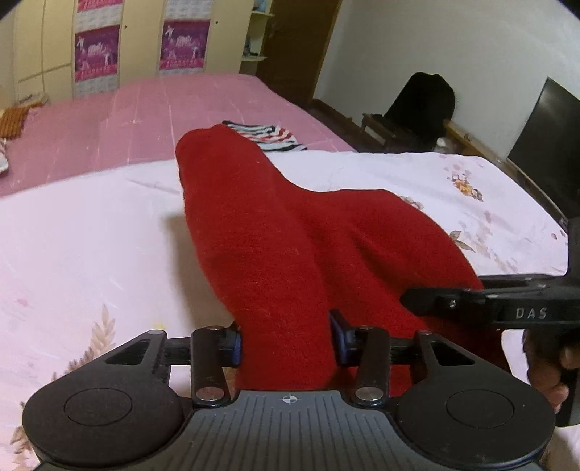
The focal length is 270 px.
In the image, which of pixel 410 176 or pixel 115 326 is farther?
pixel 410 176

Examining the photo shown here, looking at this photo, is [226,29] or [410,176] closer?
[410,176]

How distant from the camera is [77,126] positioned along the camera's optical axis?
91.6 cm

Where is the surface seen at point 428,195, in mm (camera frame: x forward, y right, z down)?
(467, 265, -109)

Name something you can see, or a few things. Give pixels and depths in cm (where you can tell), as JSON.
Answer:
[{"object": "pink mattress", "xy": [163, 116], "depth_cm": 94.2}, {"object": "screen", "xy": [547, 138]}, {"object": "white flowered bedsheet", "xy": [91, 236], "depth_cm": 23.5}, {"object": "dark chair", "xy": [421, 101], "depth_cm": 186.0}, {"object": "wardrobe", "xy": [120, 40]}, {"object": "striped folded garment", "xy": [268, 136], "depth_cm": 95.0}]

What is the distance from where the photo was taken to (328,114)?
296.4 centimetres

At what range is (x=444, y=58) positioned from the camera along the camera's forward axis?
159.0cm

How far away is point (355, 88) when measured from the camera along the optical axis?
2.594m

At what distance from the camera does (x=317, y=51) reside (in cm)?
261.1

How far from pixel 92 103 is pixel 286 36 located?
2227 mm

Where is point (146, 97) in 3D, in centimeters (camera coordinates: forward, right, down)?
(108.6, -74.7, -79.9)

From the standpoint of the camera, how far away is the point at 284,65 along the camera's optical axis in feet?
8.549

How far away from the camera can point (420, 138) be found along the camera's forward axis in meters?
1.948

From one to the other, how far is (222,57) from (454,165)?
2269mm

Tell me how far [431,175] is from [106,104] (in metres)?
1.657

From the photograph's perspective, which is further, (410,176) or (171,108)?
(171,108)

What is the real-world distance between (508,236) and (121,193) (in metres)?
0.694

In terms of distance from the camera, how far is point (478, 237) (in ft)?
1.269
